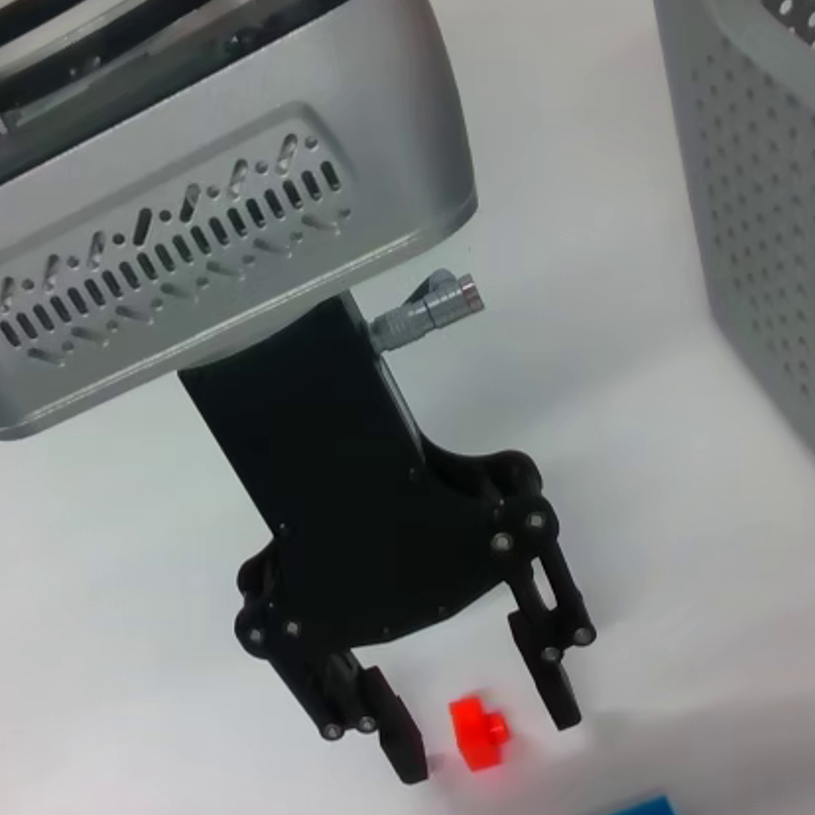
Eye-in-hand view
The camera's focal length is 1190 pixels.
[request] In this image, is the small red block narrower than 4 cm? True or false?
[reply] true
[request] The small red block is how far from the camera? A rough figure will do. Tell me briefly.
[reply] 34 cm, roughly.
